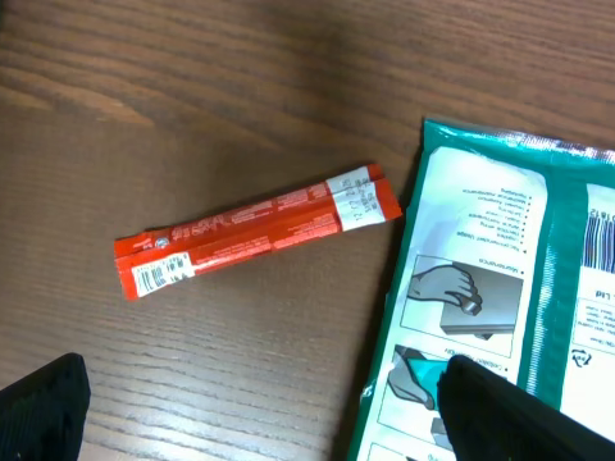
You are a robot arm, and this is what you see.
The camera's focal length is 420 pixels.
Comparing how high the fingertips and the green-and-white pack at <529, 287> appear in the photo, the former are lower.
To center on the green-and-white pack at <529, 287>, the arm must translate right.
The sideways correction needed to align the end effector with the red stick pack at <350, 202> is 5.0cm right.
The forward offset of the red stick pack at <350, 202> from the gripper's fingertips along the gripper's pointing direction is 14.2cm.
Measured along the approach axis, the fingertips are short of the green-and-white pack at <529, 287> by 9.6cm.
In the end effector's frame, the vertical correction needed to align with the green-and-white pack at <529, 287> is 3.9cm down.
